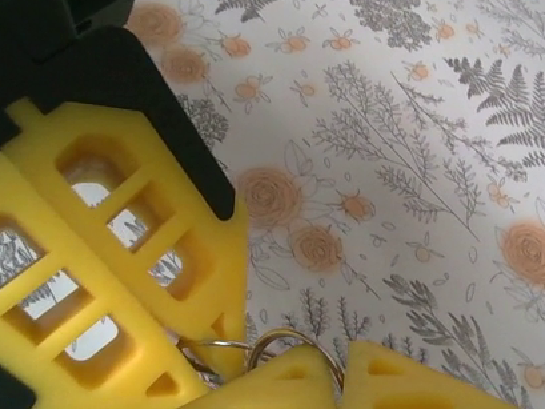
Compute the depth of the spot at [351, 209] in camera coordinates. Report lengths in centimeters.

31.0 centimeters

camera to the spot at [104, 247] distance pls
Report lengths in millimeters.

86 millimeters

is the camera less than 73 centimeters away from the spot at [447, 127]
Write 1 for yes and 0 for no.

1

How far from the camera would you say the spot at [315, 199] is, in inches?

12.2 inches

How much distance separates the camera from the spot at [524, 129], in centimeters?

36.8 centimeters

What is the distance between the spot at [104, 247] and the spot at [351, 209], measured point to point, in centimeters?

23.6 centimeters

